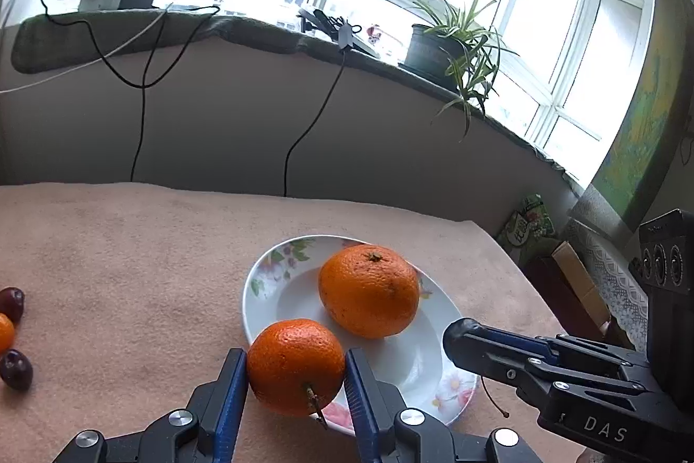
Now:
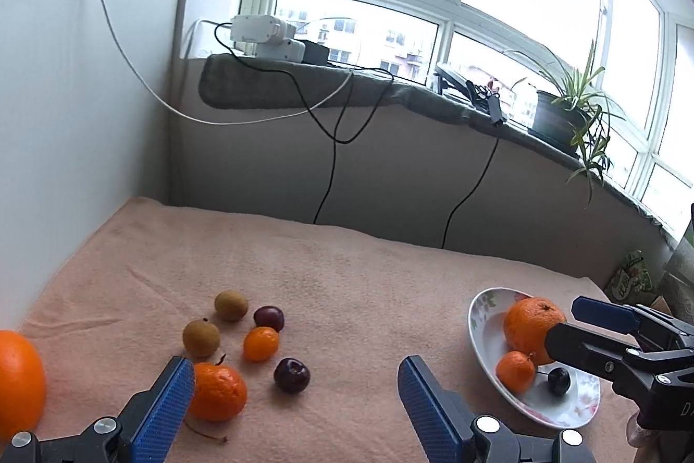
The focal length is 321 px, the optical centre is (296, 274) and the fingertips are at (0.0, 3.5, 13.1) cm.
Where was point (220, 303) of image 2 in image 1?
out of view
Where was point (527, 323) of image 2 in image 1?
[343, 281]
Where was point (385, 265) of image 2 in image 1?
[170, 220]
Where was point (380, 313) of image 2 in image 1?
[143, 281]
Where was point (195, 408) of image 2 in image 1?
out of view
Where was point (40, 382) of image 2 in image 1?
out of view
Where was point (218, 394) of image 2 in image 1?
out of view
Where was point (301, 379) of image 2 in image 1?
[18, 374]
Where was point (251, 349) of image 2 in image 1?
out of view
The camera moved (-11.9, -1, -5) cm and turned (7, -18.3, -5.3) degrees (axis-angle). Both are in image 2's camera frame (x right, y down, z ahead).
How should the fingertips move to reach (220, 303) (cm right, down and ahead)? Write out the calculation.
Same point in image 1: out of view, so can't triangulate
Depth ≈ 25.0 cm
Right of the camera ≈ -6.1 cm
Down from the camera ≈ 2.3 cm
From the fingertips = (right, down, depth) - fingertips = (-6.1, 2.3, 25.0) - (0.0, 3.5, 13.1) = (-6.1, -1.2, 11.9) cm
Between the fingers? no
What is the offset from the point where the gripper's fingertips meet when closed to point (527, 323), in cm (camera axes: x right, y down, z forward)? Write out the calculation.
Same point in image 1: (343, 281)
Lens distortion: too large to triangulate
Depth ≈ 23.5 cm
Right of the camera ≈ 21.1 cm
Down from the camera ≈ 4.5 cm
From the fingertips = (right, down, depth) - fingertips = (21.1, 4.5, 23.5) - (0.0, 3.5, 13.1) = (21.1, 1.0, 10.4) cm
Between the fingers? no
